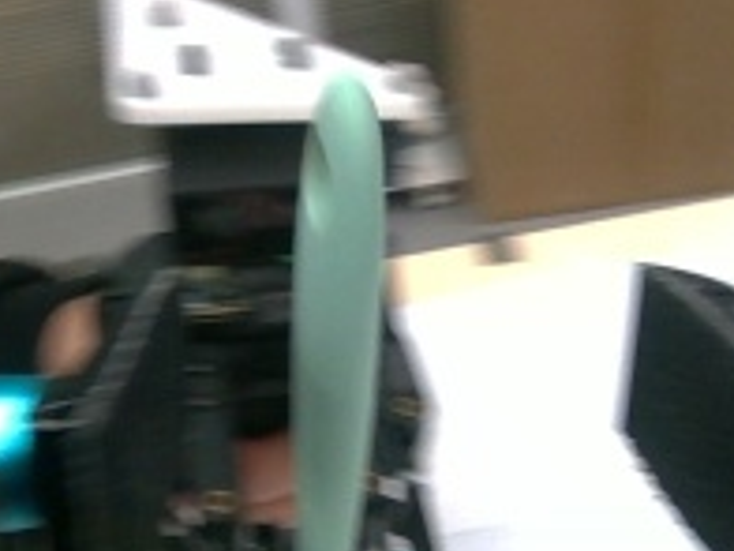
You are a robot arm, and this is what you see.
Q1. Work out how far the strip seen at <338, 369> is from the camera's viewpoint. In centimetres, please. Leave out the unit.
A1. 9.2

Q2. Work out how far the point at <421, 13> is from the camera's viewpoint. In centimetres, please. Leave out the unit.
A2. 240.8

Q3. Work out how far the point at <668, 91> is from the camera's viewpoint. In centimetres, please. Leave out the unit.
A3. 188.6

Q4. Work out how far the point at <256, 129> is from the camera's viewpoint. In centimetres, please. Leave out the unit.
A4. 17.5

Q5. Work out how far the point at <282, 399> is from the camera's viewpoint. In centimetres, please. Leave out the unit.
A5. 20.3

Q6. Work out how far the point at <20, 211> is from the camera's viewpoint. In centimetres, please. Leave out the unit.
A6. 247.8

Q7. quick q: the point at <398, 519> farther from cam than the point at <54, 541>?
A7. Yes

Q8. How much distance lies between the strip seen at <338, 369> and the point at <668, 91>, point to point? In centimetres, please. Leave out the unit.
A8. 196.7

